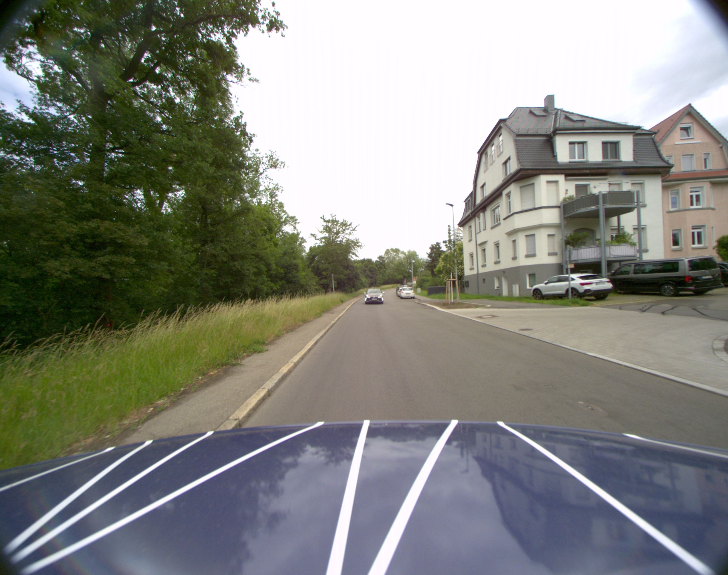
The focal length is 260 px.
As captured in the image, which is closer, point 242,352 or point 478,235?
point 242,352

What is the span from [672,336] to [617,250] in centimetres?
1288

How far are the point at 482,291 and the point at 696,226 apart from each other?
17869 millimetres

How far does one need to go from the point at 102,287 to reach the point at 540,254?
24.2 m

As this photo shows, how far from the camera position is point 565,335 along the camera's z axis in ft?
24.6

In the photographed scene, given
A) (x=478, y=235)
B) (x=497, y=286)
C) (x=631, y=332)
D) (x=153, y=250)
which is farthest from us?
(x=478, y=235)

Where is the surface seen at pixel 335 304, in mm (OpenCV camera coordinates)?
(-2401, 1464, 21644)

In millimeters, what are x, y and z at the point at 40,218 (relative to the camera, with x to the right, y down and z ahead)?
(-8023, -1708, 6581)

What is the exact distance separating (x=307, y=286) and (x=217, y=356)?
3213 cm

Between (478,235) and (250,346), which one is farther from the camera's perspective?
(478,235)

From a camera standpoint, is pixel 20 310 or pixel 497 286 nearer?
pixel 20 310

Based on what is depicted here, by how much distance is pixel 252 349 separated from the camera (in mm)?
6641

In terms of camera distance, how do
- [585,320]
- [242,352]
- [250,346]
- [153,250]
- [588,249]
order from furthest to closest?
[588,249]
[153,250]
[585,320]
[250,346]
[242,352]

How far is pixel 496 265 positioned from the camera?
78.3 ft

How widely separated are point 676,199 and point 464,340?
29943 mm

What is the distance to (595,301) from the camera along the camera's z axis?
1440 cm

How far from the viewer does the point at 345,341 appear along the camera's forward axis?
8.25m

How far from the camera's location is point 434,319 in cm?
1280

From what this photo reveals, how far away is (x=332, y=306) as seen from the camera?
2029 cm

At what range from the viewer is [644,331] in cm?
733

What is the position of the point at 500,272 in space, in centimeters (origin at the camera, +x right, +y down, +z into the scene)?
(1207, -135, 2300)

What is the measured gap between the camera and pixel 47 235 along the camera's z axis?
22.7 feet

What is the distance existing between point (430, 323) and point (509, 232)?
1371 cm
